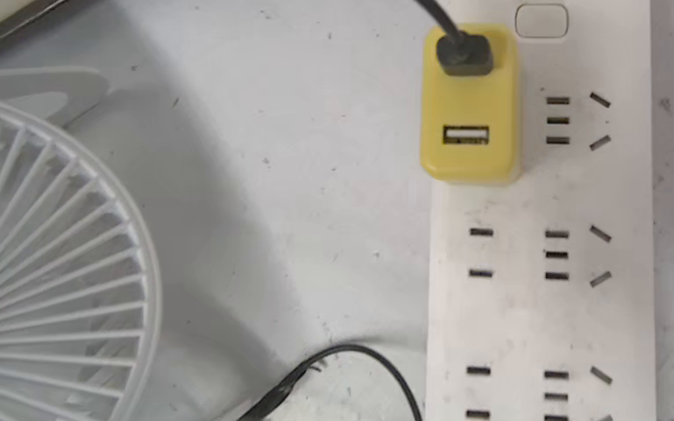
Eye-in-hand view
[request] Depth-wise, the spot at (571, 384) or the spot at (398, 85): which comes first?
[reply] the spot at (571, 384)
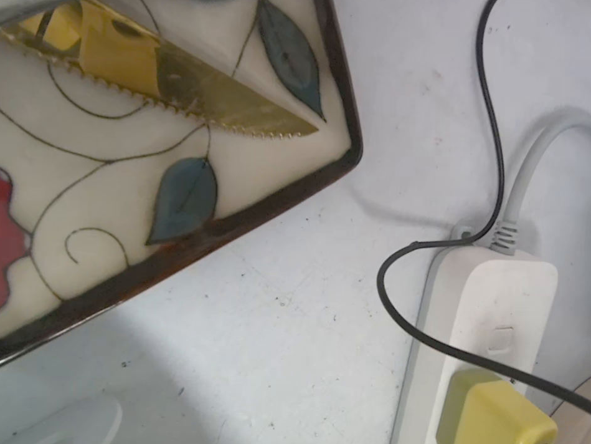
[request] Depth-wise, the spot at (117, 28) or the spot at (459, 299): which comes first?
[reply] the spot at (117, 28)
